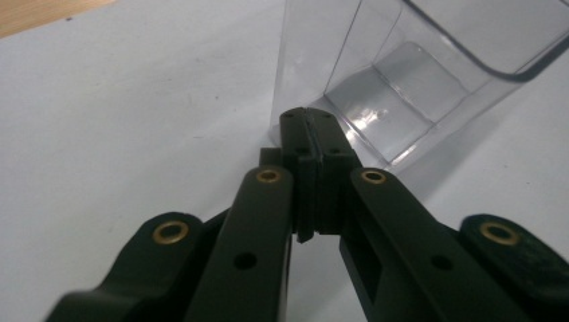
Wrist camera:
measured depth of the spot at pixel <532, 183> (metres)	0.158
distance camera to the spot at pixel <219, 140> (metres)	0.148
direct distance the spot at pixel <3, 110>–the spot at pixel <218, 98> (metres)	0.103
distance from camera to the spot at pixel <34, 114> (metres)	0.142
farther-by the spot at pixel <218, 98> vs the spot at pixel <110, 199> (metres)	0.029
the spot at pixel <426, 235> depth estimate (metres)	0.061
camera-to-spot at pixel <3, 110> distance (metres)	0.141
